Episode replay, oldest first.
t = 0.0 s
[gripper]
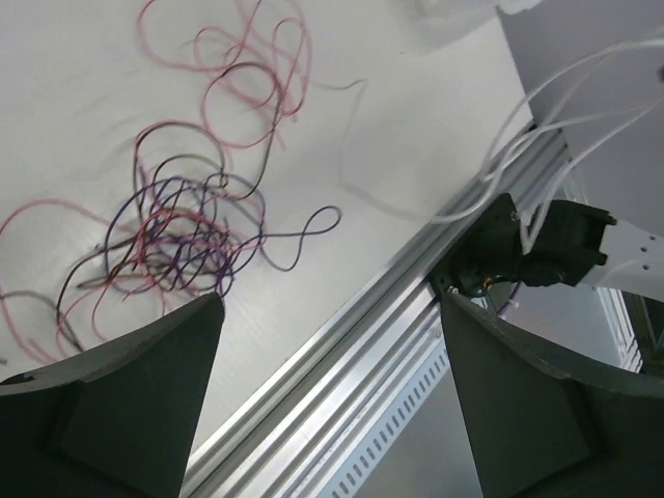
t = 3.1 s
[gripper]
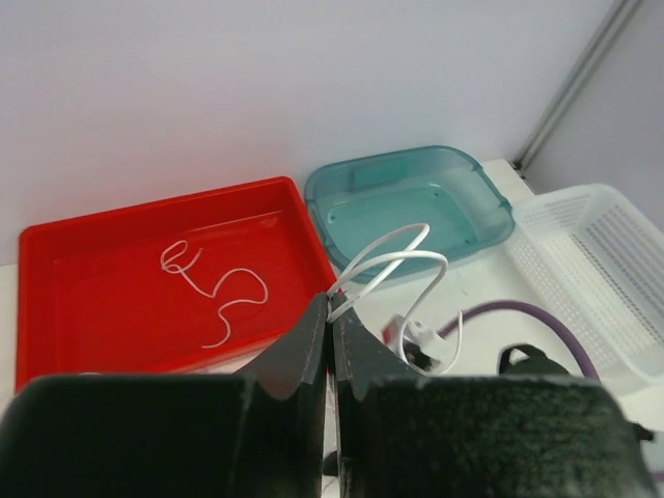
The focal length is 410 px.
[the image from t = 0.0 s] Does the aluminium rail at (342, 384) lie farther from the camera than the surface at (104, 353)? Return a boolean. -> True
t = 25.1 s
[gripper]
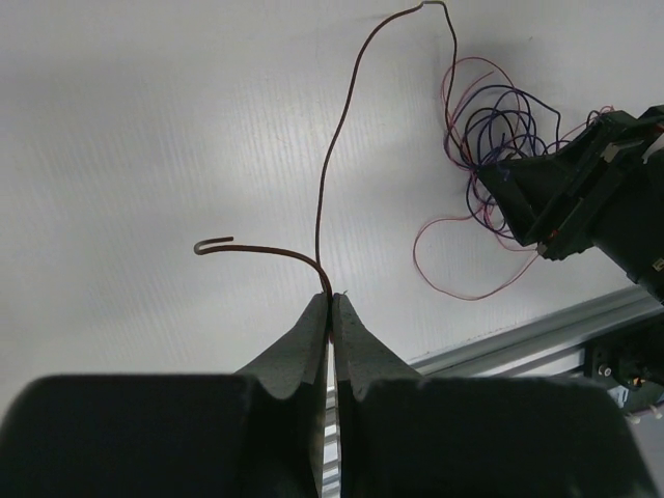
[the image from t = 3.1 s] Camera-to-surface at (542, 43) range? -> The camera is 683 mm from the surface at (542, 43).
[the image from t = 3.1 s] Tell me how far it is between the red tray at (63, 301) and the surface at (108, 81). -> They're about 356 mm apart.
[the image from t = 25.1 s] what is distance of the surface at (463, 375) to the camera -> Roughly 398 mm from the viewpoint.
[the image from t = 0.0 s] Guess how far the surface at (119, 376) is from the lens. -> I'd say 79 mm.
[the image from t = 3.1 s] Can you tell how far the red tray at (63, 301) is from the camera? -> Depth: 644 mm.
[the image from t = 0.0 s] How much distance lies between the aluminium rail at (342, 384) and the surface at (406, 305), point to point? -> The distance is about 119 mm.
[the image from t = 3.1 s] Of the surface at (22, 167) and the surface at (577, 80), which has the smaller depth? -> The surface at (22, 167), I think.
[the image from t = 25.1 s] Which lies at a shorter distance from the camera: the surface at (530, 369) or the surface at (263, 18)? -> The surface at (263, 18), I think.
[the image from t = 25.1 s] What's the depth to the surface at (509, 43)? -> Roughly 309 mm.
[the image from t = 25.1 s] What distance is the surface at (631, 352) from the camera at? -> Its depth is about 443 mm.
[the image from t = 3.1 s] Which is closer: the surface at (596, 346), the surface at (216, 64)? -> It looks like the surface at (216, 64) is nearer.
